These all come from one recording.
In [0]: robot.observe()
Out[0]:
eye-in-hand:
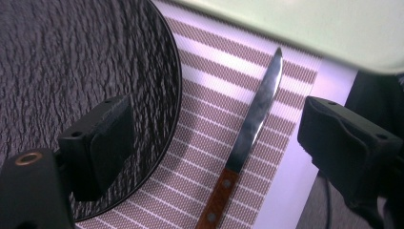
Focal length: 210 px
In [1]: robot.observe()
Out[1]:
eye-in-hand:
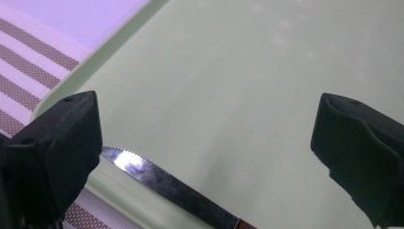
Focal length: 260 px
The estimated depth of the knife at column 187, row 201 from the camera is 17 cm.
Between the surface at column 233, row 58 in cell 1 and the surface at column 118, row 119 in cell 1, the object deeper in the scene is the surface at column 233, row 58 in cell 1.
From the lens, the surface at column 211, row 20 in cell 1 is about 26 cm away.
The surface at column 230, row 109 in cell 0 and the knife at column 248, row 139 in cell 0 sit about 3 cm from each other.
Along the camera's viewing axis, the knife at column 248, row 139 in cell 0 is 16 cm out.
